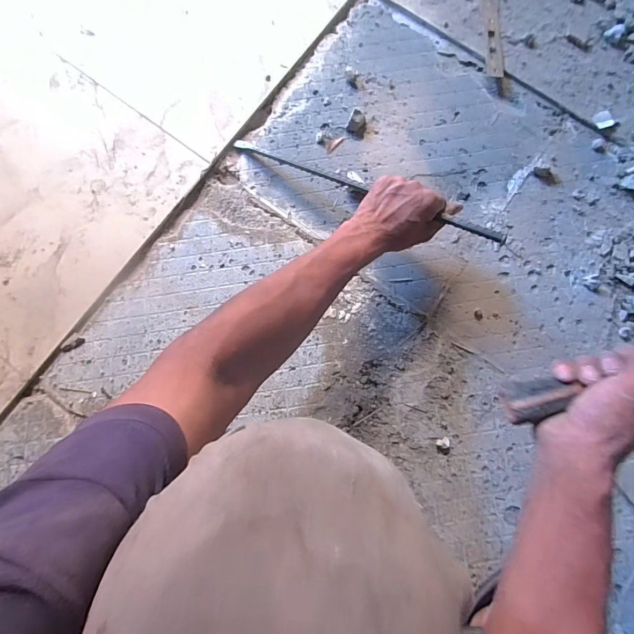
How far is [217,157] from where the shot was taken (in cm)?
56.1

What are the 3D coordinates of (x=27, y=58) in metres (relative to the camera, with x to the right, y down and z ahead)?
(-0.450, -0.405, 0.573)

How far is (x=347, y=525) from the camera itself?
0.13 metres

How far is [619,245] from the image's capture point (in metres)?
0.53

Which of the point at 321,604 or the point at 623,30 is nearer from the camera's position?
the point at 321,604

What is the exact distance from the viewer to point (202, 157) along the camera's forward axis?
1.834 ft

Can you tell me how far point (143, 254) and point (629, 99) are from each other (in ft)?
2.52

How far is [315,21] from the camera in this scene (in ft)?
1.87

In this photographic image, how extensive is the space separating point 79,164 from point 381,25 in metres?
0.52

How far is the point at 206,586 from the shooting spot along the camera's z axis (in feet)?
0.38

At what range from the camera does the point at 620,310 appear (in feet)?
1.73

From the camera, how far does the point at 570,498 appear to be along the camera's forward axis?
0.29 metres

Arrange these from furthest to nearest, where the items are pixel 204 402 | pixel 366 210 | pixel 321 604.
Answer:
pixel 366 210 > pixel 204 402 > pixel 321 604

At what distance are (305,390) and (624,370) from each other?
0.36 metres

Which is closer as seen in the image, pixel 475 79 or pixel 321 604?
pixel 321 604

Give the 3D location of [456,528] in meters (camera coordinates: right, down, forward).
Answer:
(0.181, 0.271, 0.510)

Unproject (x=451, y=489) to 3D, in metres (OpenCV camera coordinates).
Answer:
(0.178, 0.225, 0.516)

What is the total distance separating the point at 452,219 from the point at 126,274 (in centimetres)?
45.5

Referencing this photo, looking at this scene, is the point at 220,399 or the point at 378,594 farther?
the point at 220,399

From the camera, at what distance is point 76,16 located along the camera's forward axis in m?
0.58

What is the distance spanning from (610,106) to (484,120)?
0.617ft

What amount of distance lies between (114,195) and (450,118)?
1.716 feet

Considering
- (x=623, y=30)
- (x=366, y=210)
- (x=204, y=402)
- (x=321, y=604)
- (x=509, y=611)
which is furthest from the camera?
(x=623, y=30)
